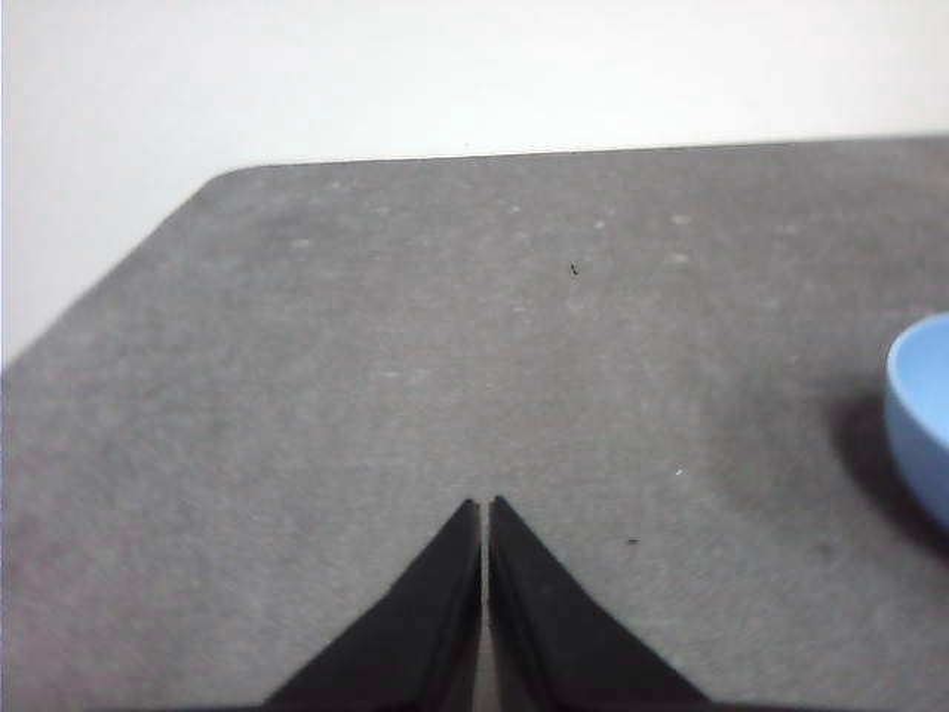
gripper has to go left to reach the blue bowl at (917, 362)? (Y/N) N
How far should I advance the hand so its fingertips are level with the blue bowl at (917, 362), in inches? Answer in a sentence. The forward offset of the blue bowl at (917, 362) from the gripper's fingertips along the tool axis is 6.3 inches.
